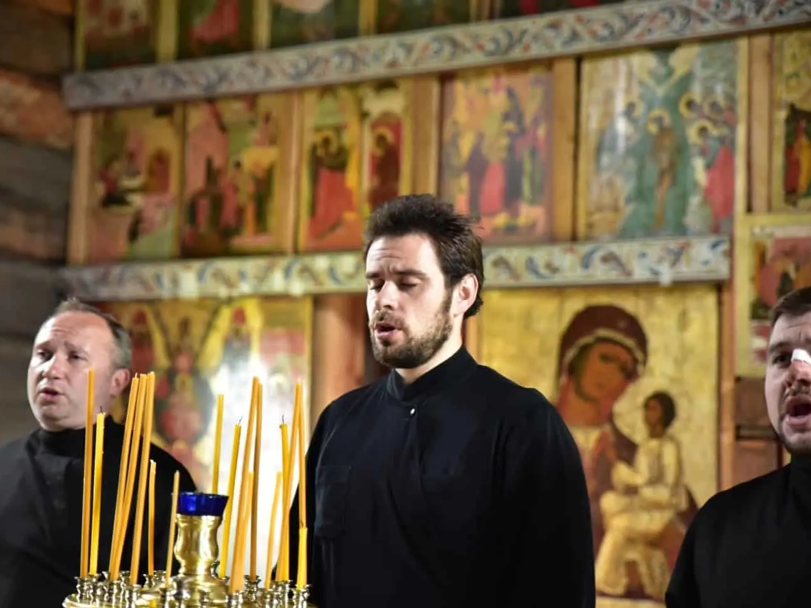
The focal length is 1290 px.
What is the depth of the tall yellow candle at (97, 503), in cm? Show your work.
Opposite edges: (101, 413), (93, 575)
Actual size: about 28.4 cm
Apparent size = sqrt((101 - 93)^2 + (575 - 413)^2) = 162 px
Depth = focal length * actual size / apparent size = 1290 * 28.4 / 162 = 226.1 cm
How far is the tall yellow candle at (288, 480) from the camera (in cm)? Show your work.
Opposite edges: (299, 382), (283, 580)
Actual size: about 35.2 cm
Apparent size = sqrt((299 - 283)^2 + (580 - 382)^2) = 199 px
Depth = focal length * actual size / apparent size = 1290 * 35.2 / 199 = 228.2 cm
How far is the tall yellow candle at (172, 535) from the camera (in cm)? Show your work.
Opposite edges: (177, 470), (168, 585)
Actual size: about 20.5 cm
Apparent size = sqrt((177 - 168)^2 + (585 - 470)^2) = 115 px
Depth = focal length * actual size / apparent size = 1290 * 20.5 / 115 = 230.0 cm
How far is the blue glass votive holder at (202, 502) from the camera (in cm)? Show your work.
Opposite edges: (177, 503), (225, 506)
Actual size: about 8.5 cm
Apparent size = sqrt((225 - 177)^2 + (506 - 503)^2) = 48 px
Depth = focal length * actual size / apparent size = 1290 * 8.5 / 48 = 228.4 cm
